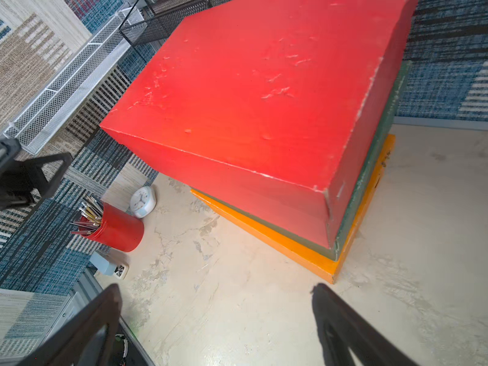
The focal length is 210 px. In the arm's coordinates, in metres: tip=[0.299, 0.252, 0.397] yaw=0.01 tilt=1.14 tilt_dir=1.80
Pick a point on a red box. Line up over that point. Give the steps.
Red box: pixel (249, 111)
Spot straight below the gripper: (311, 331)
Error right in the picture ≈ 0.022 m, ignoring height (the point only appears left of the landing spot because of the viewpoint)
Error up in the picture ≈ 0.136 m
Picture right, in the arm's axes = (cos(yaw), sin(yaw)) = (cos(0.01), sin(0.01)) = (1.000, 0.010)
Picture up, in the arm's axes = (-sin(yaw), cos(yaw)) = (-0.010, 1.000)
Move = error right × picture right + error up × picture up = 0.022 × (1.000, 0.010) + 0.136 × (-0.010, 1.000) = (0.021, 0.136) m
Goal = tip + move = (0.299, 0.252) + (0.021, 0.136) = (0.320, 0.388) m
Distance to move = √(0.021² + 0.136²) = 0.138 m
Already lined up (within 0.02 m)? 0.138 ≥ 0.02, so no
